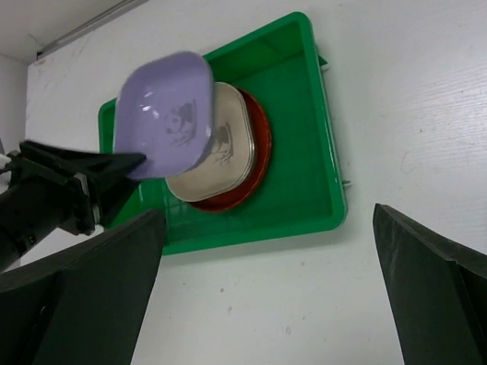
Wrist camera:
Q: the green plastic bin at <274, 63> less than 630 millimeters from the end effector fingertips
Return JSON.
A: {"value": true}
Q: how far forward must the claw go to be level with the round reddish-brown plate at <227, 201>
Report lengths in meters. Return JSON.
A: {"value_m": 0.188}
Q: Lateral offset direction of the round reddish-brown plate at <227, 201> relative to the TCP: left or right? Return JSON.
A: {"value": "left"}
